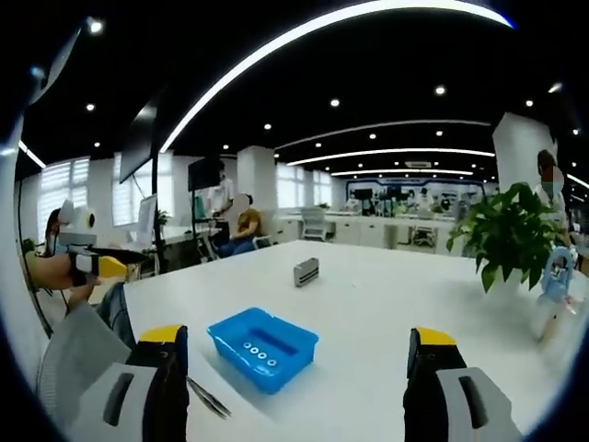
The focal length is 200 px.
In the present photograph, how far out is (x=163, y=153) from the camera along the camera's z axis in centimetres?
331.7

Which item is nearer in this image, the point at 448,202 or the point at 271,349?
the point at 271,349

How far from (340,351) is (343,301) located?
0.656 ft

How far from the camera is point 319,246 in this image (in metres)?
1.192

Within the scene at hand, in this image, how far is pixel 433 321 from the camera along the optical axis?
0.338 m

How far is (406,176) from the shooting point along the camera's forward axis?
4988mm

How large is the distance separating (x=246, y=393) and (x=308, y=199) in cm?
547.7

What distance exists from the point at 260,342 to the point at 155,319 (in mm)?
293

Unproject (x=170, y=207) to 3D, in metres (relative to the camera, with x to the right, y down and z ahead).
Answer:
(-2.781, -0.610, 3.603)

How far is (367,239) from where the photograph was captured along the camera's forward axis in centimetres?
261.8

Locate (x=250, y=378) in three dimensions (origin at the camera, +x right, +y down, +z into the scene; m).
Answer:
(-0.072, 0.221, 0.236)

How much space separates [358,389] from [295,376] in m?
0.103

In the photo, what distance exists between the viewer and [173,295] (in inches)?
20.45

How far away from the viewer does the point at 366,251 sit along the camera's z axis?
3.346ft

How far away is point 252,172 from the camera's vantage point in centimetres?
393.6

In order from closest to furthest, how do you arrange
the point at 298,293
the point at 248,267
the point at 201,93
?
the point at 298,293 < the point at 248,267 < the point at 201,93

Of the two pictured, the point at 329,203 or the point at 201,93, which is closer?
the point at 201,93

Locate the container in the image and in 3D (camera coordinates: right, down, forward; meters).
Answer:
(249, 368), at (-0.067, 0.190, 0.224)
